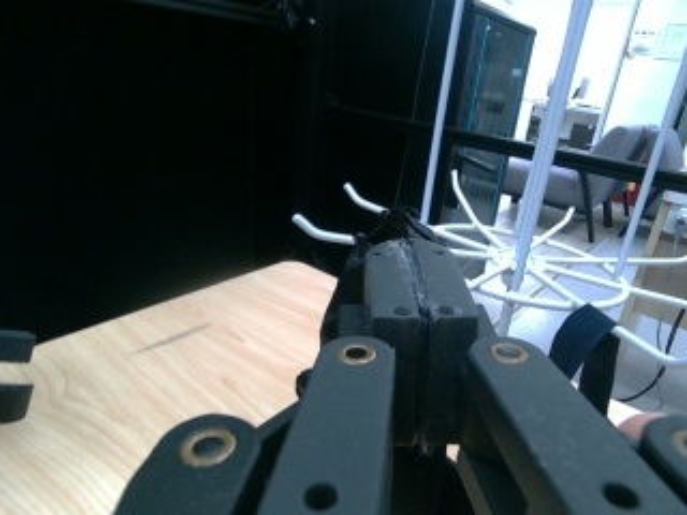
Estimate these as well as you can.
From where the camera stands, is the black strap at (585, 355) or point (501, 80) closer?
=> black strap at (585, 355)
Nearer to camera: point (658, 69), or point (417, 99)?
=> point (417, 99)
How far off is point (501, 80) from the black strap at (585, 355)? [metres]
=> 1.73
